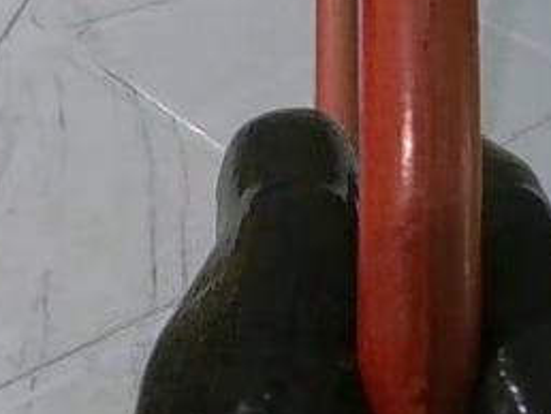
Which object, pixel 139,156 or pixel 507,304, has more distance to the camera?

Pixel 139,156.

Which object, pixel 323,265 or pixel 133,308, has more distance to the camera?

Pixel 133,308.

Which object, pixel 92,227 or pixel 441,180, has more distance to the camera?

Pixel 92,227.

How far does pixel 133,308 sit from pixel 507,304?

Approximately 0.124 metres.

Looking at this photo, what's the depth of pixel 415,383?

Approximately 0.060 metres.

what is distance between pixel 92,227 and pixel 441,180

Approximately 0.144 metres.

Give the 3D distance separating pixel 323,265 and pixel 415,383.

Approximately 0.011 metres.

